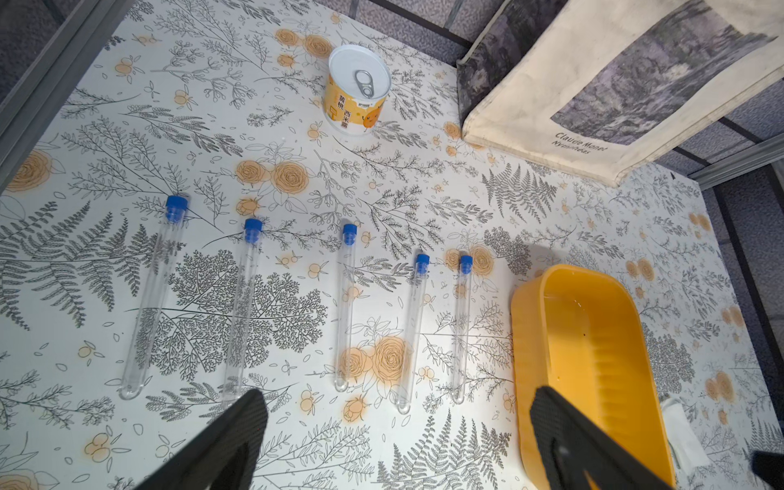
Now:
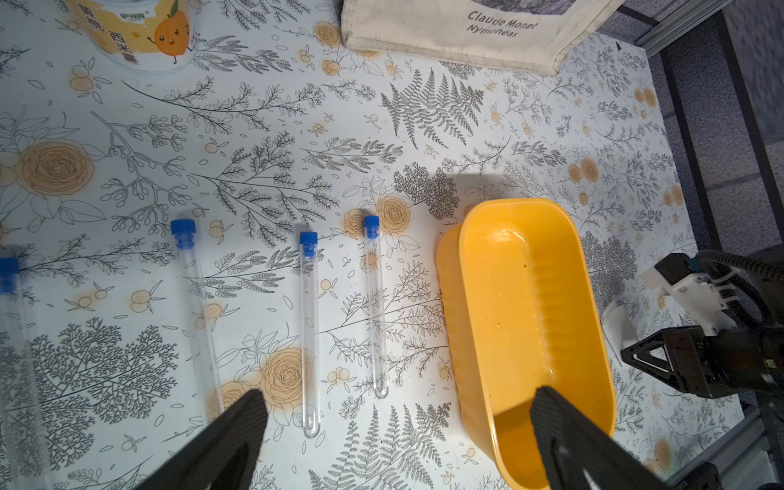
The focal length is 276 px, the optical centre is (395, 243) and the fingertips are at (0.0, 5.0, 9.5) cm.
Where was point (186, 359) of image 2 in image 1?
[331, 320]
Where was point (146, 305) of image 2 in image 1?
[316, 274]
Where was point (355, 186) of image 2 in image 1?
[457, 233]
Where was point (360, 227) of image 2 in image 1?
[456, 263]
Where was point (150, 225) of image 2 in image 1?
[330, 224]
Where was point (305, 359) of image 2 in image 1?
[406, 350]
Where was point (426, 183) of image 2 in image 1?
[507, 244]
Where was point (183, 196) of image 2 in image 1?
[351, 211]
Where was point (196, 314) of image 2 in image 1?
[344, 290]
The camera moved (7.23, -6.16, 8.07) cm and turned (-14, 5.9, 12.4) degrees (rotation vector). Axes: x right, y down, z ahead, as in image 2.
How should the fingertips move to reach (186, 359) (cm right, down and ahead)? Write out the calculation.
Same point in image 1: (331, 320)
Lens distortion: small
Corrected for the turn = (331, 320) rotated by (14, -5.9, -12.4) degrees = (315, 267)
Shift in x = 315 - 186 = 129 px
Pixels from centre = 315 - 395 = -80 px
Depth = (focal length * move right - pixels from centre * move ahead) / shift = (276 * 7.23 - (-80) * 8.07) / 129 = (1995.48 - (-645.6)) / 129 = 2641.08 / 129 = 20.5 cm
Right of the camera ~ -15.6 cm
Down from the camera ~ 8.1 cm
From the fingertips = (right, down, depth) - fingertips = (-15.6, 8.1, 20.5) - (0.0, 5.0, 9.5) = (-15.6, 3.1, 11.0) cm
Between the fingers? no
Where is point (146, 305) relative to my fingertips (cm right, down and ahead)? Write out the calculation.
Same point in image 1: (316, 274)
Lens distortion: small
Corrected for the turn = (316, 274) rotated by (14, -5.9, -12.4) degrees = (286, 227)
Shift in x = 286 - 146 = 140 px
Pixels from centre = 286 - 395 = -109 px
Depth = (focal length * move right - pixels from centre * move ahead) / shift = (276 * 7.23 - (-109) * 8.07) / 140 = (1995.48 - (-879.63)) / 140 = 2875.11 / 140 = 20.5 cm
Right of the camera ~ -18.6 cm
Down from the camera ~ 4.4 cm
From the fingertips = (right, down, depth) - fingertips = (-18.6, 4.4, 20.5) - (0.0, 5.0, 9.5) = (-18.6, -0.6, 11.0) cm
Between the fingers? no
